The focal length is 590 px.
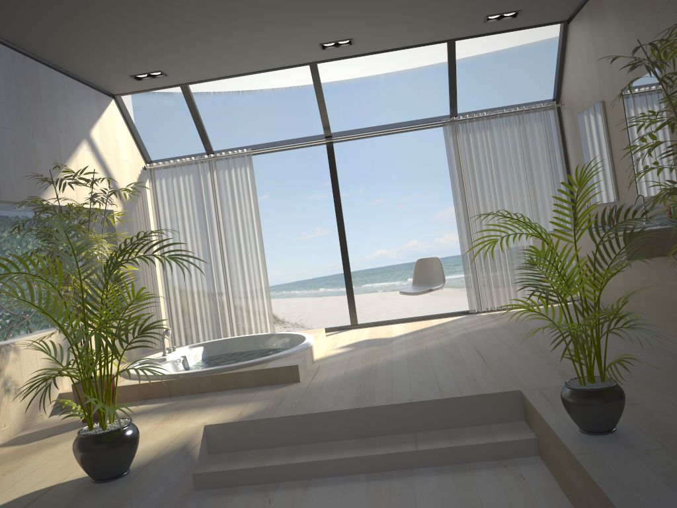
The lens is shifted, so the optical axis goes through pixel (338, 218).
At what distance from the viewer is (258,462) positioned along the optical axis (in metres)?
3.19

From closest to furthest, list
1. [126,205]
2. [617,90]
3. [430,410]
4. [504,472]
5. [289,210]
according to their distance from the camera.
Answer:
1. [504,472]
2. [430,410]
3. [617,90]
4. [126,205]
5. [289,210]

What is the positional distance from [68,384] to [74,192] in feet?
5.20

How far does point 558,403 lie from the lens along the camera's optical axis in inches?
116

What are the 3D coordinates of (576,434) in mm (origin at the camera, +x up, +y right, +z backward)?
(-929, 1025, -2518)

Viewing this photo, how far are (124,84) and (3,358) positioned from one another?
9.52ft

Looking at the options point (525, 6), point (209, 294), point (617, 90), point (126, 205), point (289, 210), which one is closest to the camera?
point (617, 90)

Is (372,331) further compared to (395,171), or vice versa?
(395,171)

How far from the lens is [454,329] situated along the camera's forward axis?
5.50 m

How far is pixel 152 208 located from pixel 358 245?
1045 cm

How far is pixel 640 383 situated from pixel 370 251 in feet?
44.4

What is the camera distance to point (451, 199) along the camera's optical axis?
1631 cm

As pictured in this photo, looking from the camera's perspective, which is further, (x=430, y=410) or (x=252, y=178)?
(x=252, y=178)

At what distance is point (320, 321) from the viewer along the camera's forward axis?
16.5 metres

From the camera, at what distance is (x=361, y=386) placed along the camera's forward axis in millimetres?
3841

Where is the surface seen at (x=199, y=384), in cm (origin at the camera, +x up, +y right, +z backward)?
(-121, -102, -427)

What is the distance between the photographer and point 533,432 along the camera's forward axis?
3.08m

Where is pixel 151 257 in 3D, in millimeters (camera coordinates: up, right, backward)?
(-421, -2031, -6365)

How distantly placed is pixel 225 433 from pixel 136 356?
8.47 ft

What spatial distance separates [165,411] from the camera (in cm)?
391

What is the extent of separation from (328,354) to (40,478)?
2.61 meters

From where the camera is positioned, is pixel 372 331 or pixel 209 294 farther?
pixel 209 294

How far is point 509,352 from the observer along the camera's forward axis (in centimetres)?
422
